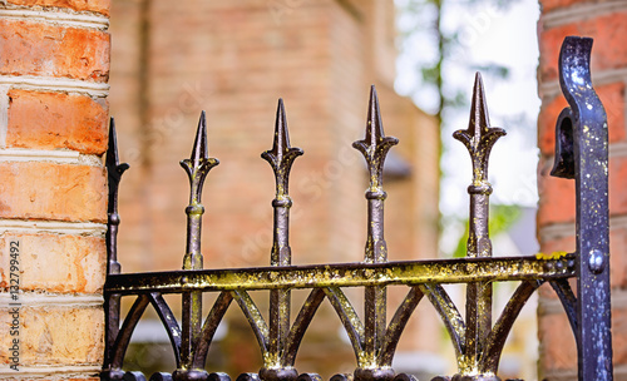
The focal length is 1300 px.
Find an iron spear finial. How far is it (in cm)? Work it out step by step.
Location: (196, 186)
Edge pixels: (191, 268), (202, 112)
Size in pixels = √((202 - 191)² + (268 - 112)²) = 156 px
Physical size ≈ 18.8 cm
Distance = focal length × physical size / size in pixels = 1300 × 18.8 / 156 = 156.7 cm
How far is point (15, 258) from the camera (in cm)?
143.9
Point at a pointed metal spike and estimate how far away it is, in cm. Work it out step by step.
Location: (113, 168)
Edge pixels: (112, 118), (114, 212)
Size in pixels = √((114 - 112)² + (212 - 118)²) = 94 px
Physical size ≈ 11.9 cm
Distance = focal length × physical size / size in pixels = 1300 × 11.9 / 94 = 164.6 cm
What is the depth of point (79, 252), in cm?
146.8
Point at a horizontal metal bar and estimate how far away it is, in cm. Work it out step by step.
Location: (346, 273)
Edge pixels: (105, 285), (572, 266)
Size in pixels = √((572 - 105)² + (285 - 266)²) = 467 px
Physical size ≈ 51.2 cm
Distance = focal length × physical size / size in pixels = 1300 × 51.2 / 467 = 142.5 cm
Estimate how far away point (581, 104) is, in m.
1.314
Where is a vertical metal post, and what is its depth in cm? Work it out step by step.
Location: (478, 223)
Edge pixels: (475, 371), (478, 73)
Size in pixels = √((478 - 475)² + (371 - 73)²) = 298 px
Physical size ≈ 32.1 cm
Distance = focal length × physical size / size in pixels = 1300 × 32.1 / 298 = 140.0 cm
